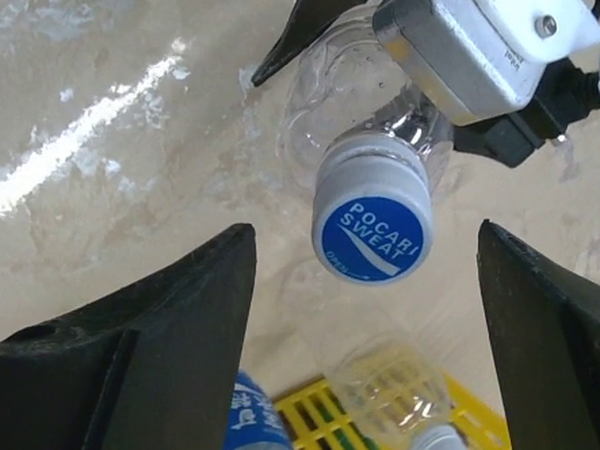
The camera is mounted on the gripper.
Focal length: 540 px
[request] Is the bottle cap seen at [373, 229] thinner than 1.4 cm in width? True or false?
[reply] False.
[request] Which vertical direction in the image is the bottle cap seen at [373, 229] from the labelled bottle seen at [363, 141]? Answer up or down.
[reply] Down.
